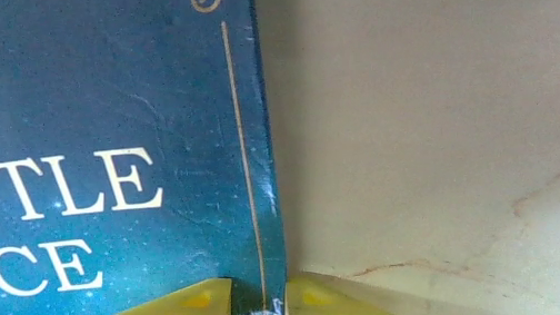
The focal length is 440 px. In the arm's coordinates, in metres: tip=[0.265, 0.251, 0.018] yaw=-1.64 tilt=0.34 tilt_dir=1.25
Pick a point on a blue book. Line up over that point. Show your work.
Blue book: pixel (63, 97)
Going straight down, the gripper lands at: (257, 297)
Offset right in the picture: about -0.028 m
Offset up in the picture: about 0.046 m
Picture right, in the arm's axes = (cos(yaw), sin(yaw)) = (cos(-1.64), sin(-1.64)) = (-0.069, -0.998)
Picture up, in the arm's axes = (-sin(yaw), cos(yaw)) = (0.998, -0.069)
Move = offset right * picture right + offset up * picture up = -0.028 * (-0.069, -0.998) + 0.046 * (0.998, -0.069) = (0.048, 0.025) m
Target = tip + move = (0.265, 0.251) + (0.048, 0.025) = (0.313, 0.276) m
Length of the move = sqrt(0.048^2 + 0.025^2) = 0.054 m
Lined up already (within 0.02 m)? 0.054 >= 0.02, so no
